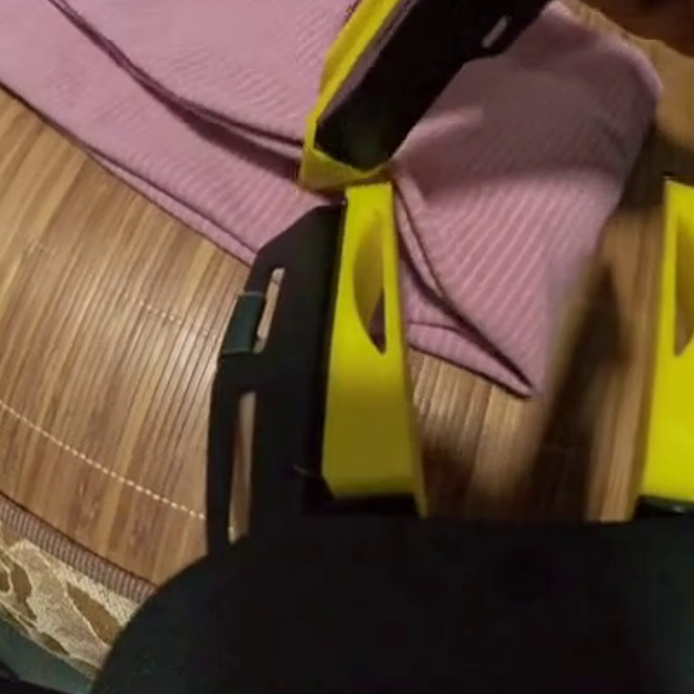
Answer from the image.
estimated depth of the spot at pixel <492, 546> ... 5.7 cm.
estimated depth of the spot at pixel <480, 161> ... 21.1 cm.
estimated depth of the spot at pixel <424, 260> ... 20.0 cm.
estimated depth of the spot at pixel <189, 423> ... 21.3 cm.
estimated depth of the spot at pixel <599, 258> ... 22.4 cm.
